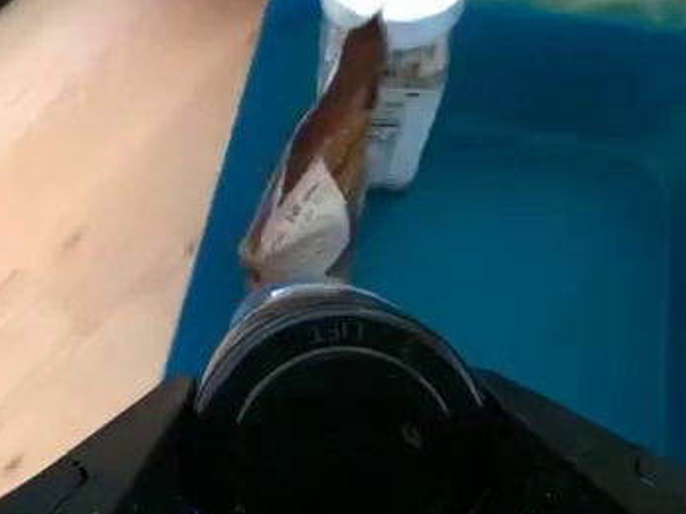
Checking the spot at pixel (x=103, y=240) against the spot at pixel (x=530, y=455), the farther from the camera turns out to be the spot at pixel (x=103, y=240).
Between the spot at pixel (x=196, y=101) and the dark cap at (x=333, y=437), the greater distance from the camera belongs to the spot at pixel (x=196, y=101).
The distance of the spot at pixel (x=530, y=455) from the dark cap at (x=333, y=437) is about 25 mm.
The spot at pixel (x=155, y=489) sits 71 mm from the camera.
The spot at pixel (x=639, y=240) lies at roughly 282 mm from the camera.
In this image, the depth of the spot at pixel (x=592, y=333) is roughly 266 mm.
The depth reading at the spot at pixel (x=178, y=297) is 262 mm.
